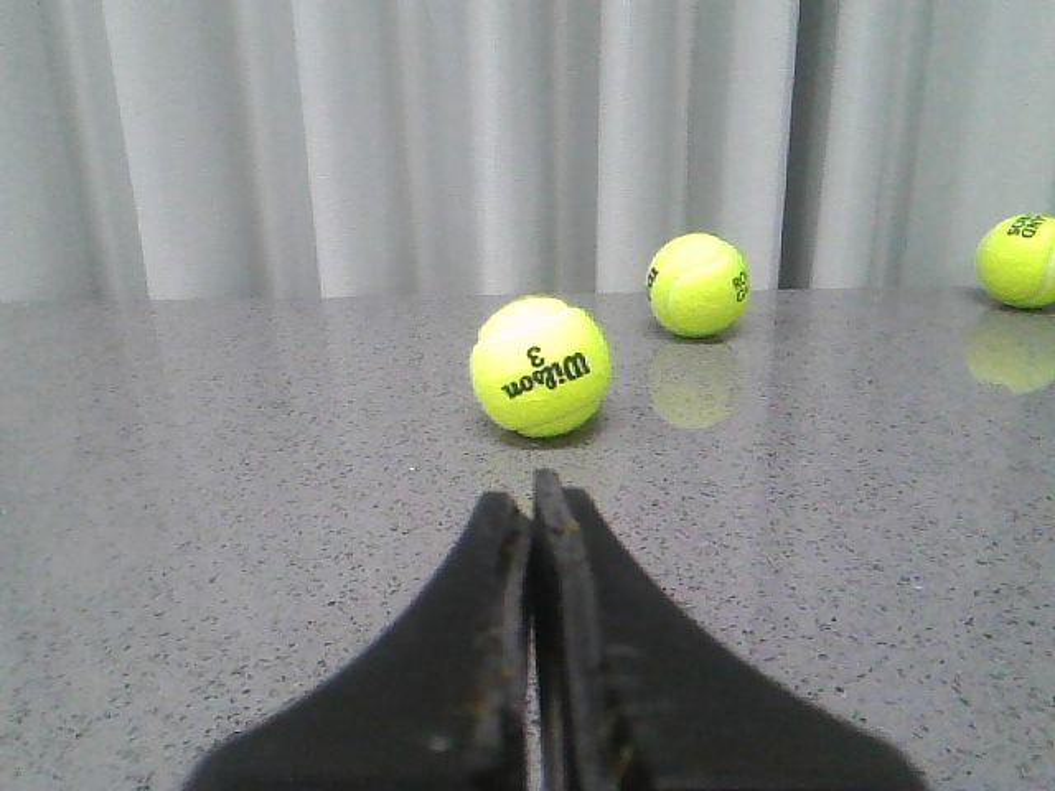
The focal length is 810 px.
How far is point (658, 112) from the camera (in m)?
0.617
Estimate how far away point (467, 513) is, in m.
0.324
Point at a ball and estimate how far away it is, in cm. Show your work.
Position in the image: (539, 361)
Edges: (470, 365), (610, 365)
Size in the image = 610 - 470 = 140 px
Real size ≈ 6.5 cm
Distance = focal length · real size / size in the image = 810 · 6.5 / 140 = 37.6 cm
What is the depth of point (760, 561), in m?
0.288
